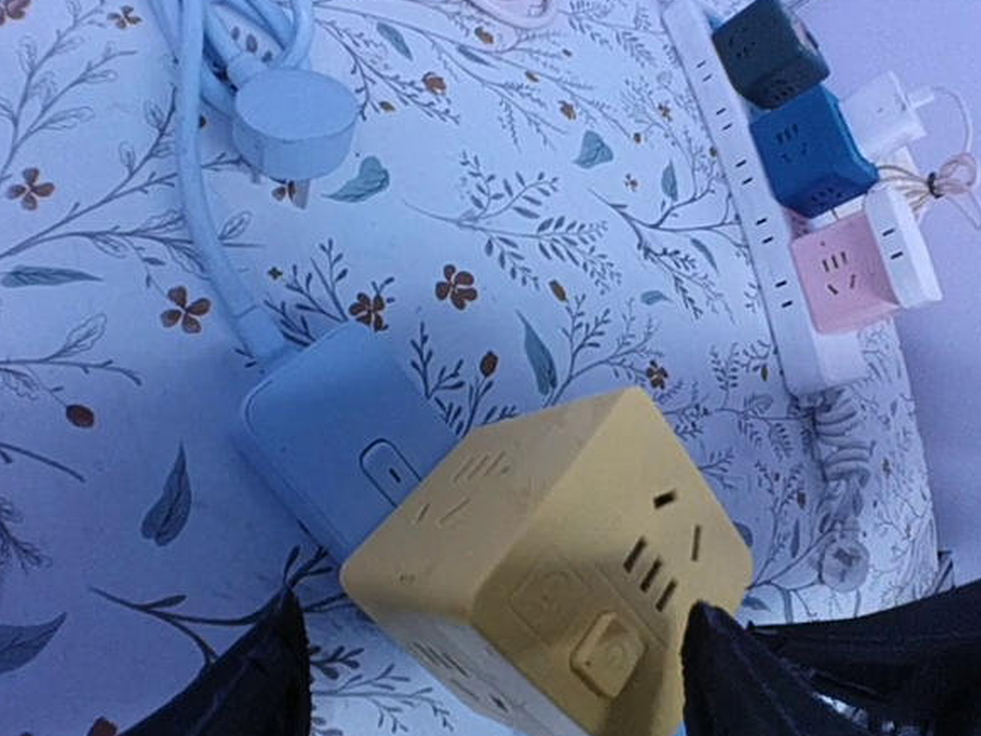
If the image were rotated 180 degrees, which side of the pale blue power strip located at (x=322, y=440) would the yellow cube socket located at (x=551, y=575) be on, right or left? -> left
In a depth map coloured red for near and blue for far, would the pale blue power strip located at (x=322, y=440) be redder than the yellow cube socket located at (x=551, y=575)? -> no
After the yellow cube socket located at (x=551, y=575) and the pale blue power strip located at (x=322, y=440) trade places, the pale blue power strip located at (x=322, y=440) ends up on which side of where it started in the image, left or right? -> right
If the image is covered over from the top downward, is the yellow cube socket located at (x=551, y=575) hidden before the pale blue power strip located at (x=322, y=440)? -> no
